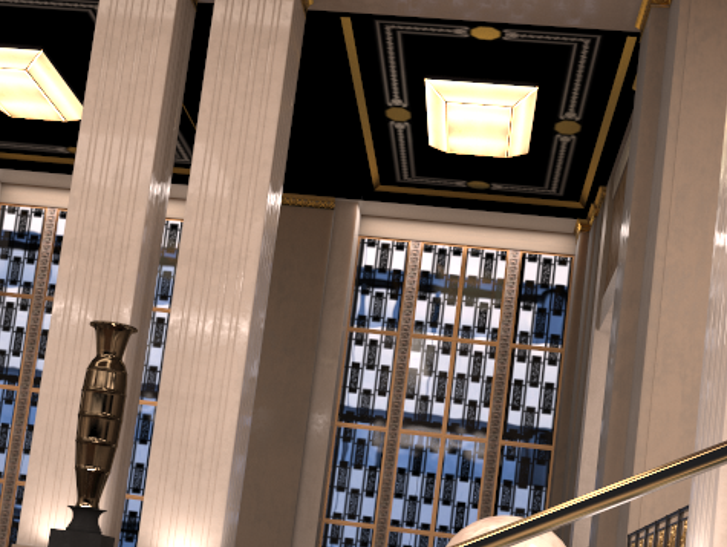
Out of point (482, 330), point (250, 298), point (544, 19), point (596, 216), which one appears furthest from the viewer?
point (482, 330)

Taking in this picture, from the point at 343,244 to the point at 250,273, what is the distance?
280 inches

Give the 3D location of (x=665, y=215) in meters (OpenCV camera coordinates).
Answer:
(2.29, -0.43, 10.58)

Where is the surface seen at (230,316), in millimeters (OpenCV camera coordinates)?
(-1123, 362, 11353)

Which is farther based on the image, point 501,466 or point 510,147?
point 501,466

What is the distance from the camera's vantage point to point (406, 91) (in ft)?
49.2

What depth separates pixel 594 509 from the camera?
12.4ft

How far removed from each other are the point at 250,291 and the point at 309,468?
22.4 ft

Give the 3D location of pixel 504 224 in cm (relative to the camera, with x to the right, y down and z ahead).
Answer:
(192, -65, 1884)

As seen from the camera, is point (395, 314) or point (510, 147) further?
point (395, 314)

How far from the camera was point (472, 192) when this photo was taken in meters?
18.1

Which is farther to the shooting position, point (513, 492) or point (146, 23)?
point (513, 492)

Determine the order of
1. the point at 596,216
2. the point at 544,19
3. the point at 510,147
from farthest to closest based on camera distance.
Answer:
the point at 596,216
the point at 510,147
the point at 544,19

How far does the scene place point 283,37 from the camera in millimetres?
11936

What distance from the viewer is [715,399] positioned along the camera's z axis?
19.0ft

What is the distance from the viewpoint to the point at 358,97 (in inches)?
600

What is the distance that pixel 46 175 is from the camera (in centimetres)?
1908

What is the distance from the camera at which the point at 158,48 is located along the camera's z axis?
1200 cm

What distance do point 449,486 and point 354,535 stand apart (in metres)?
1.45

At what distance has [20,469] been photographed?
733 inches

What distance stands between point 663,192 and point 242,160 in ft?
11.5

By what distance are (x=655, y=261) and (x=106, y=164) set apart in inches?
185

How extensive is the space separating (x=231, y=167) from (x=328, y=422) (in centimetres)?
689
